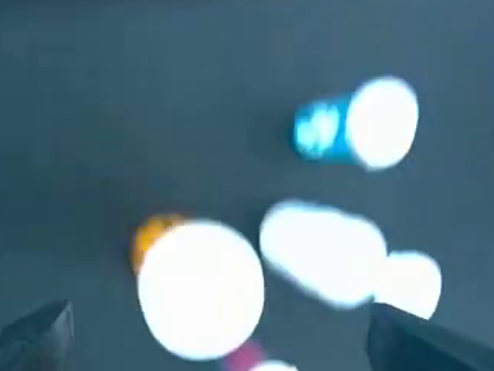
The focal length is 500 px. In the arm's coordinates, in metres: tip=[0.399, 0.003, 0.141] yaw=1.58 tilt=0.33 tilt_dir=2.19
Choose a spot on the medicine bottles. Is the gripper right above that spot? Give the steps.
Medicine bottles: at (203, 289)
Going straight down, the gripper lands at: (151, 258)
Gap right in the image: about 0.019 m
Gap up in the image: about -0.012 m
Image right, in the arm's axes = (cos(yaw), sin(yaw)) = (cos(1.58), sin(1.58)) = (-0.009, 1.000)
Image up, in the arm's axes = (-sin(yaw), cos(yaw)) = (-1.000, -0.009)
Move = gap right * image right + gap up * image up = 0.019 * (-0.009, 1.000) + (-0.012) * (-1.000, -0.009) = (0.012, 0.019) m
Goal = tip + move = (0.399, 0.003) + (0.012, 0.019) = (0.411, 0.022) m
Length of the move = sqrt(0.012^2 + 0.019^2) = 0.022 m
Lined up (within 0.02 m)? 0.022 >= 0.02, so no
